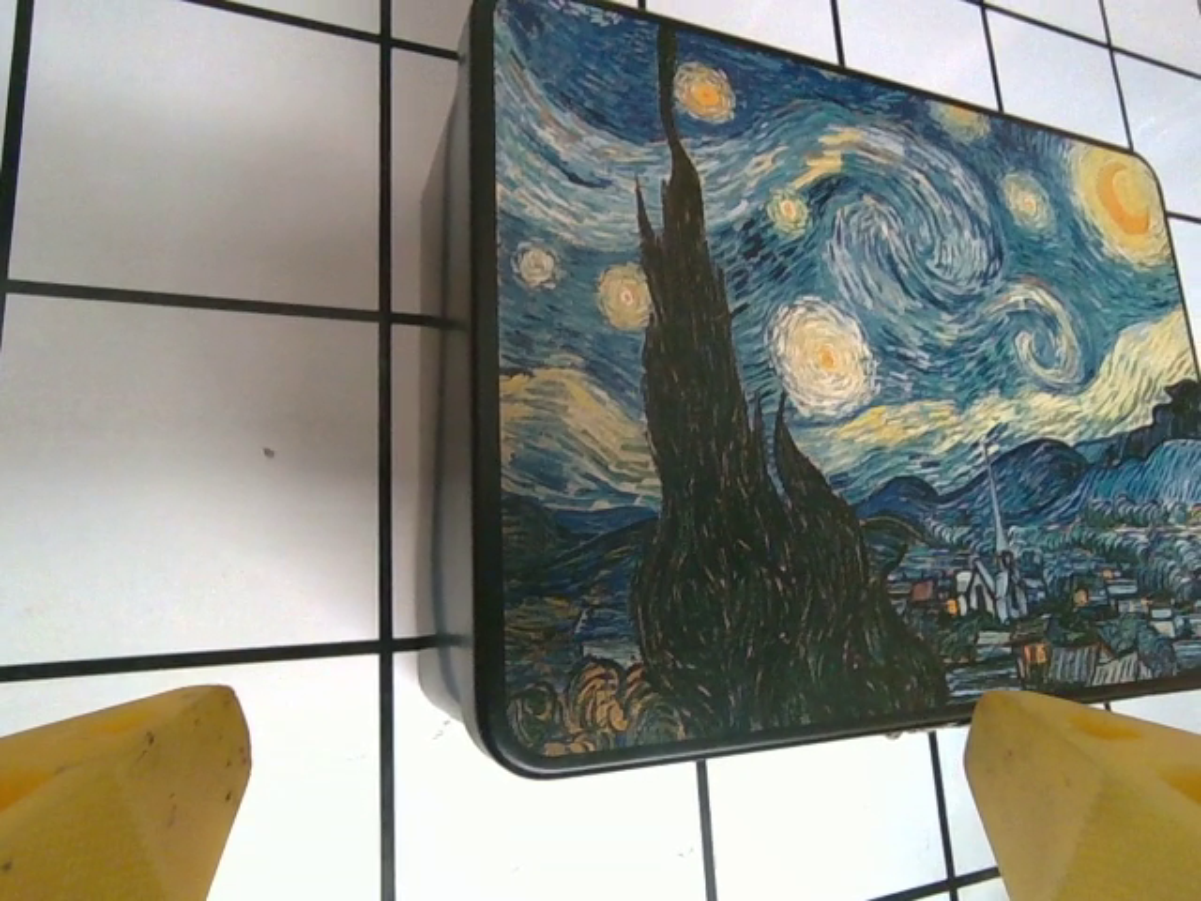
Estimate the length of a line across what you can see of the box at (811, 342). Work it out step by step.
Actual span ≈ 17.5 cm
Endpoints: (811, 61), (811, 740)
Span in the image = 740 − 61 = 679 px
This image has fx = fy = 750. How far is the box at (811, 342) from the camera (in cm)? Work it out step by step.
Depth = focal length × actual span / span in the image = 750 × 17.5 / 679 = 19.3 cm
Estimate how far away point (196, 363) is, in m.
0.209
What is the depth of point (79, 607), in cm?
18.8
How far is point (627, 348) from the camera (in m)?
0.164
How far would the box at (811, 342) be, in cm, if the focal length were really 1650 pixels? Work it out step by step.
Depth = focal length × actual span / span in the image = 1650 × 17.5 / 679 = 42.5 cm
